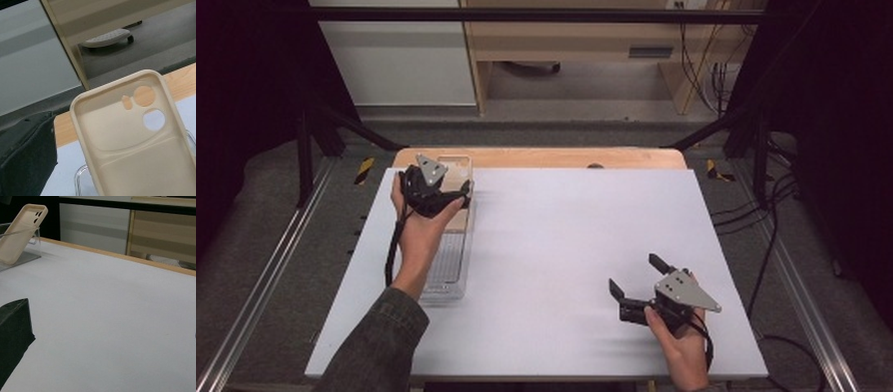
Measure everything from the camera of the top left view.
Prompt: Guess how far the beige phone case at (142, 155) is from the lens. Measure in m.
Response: Its depth is about 0.178 m.

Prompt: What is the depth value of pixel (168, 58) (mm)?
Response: About 1507 mm.

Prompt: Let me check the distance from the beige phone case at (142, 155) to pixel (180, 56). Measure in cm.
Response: Roughly 143.5 cm in a straight line.

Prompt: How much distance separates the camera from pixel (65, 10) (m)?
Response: Somewhere near 1.225 m.

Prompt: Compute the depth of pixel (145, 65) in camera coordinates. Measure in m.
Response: Estimated at 1.529 m.

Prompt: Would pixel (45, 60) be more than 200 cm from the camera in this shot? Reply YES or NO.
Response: NO.

